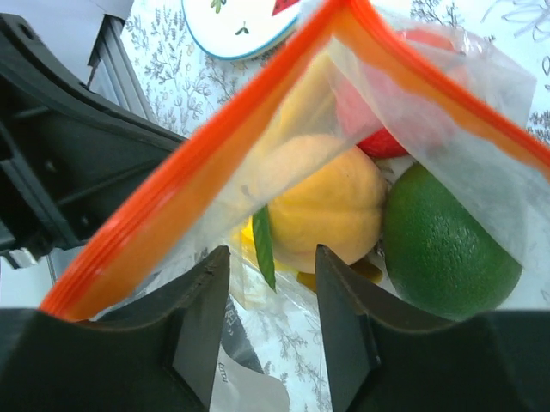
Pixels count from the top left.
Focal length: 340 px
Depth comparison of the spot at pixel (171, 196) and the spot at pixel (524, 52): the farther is the spot at pixel (524, 52).
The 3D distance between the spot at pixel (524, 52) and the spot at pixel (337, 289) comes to 17.0 cm.
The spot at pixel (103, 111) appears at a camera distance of 16.0 cm.
